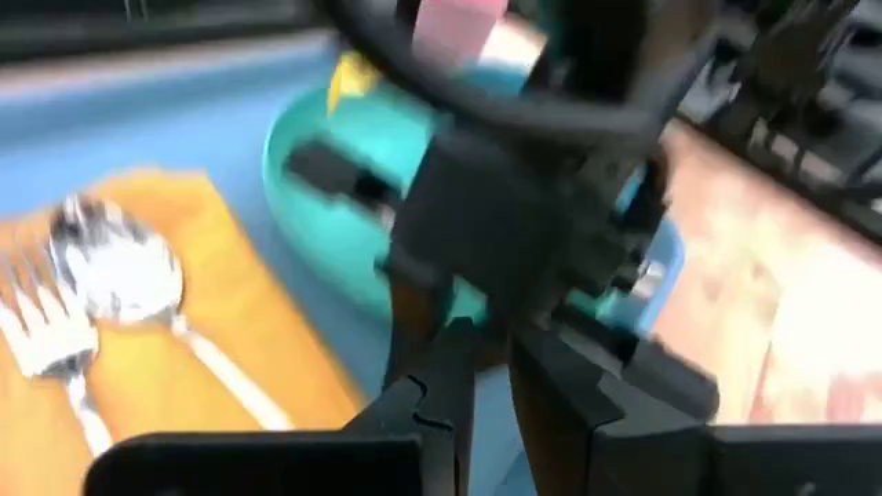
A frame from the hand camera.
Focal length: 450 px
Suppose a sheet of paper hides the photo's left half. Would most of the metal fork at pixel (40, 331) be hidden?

yes

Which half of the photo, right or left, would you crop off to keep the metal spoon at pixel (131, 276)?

right

